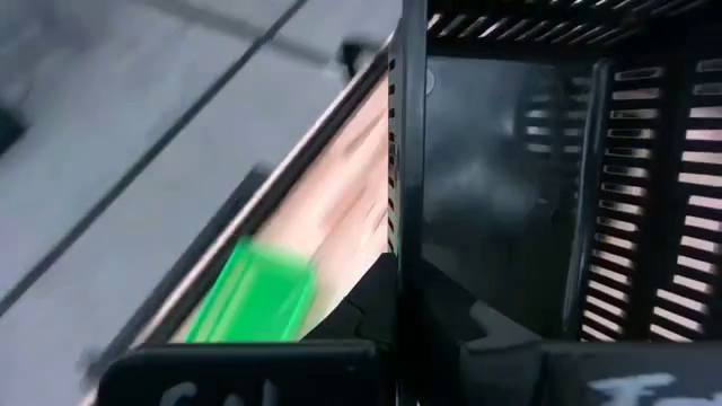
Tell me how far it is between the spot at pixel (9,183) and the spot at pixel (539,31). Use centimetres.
297 cm

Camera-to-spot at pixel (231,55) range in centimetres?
234 cm

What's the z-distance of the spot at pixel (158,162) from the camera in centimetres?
201 cm

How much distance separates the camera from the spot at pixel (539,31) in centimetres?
19 cm

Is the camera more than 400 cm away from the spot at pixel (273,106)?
no

